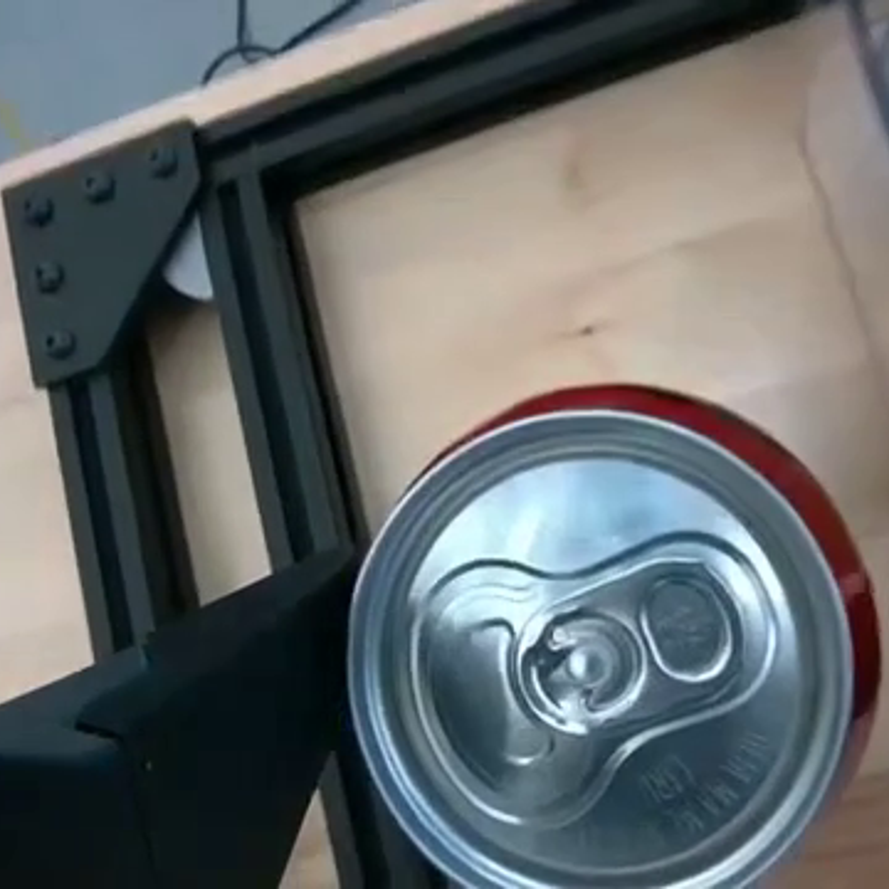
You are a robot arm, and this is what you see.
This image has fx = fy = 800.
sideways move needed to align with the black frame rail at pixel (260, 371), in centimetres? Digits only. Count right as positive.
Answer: -9.1
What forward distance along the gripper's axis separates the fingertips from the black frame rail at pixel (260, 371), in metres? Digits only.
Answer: 0.112
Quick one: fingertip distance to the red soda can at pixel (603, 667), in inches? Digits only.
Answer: 0.9
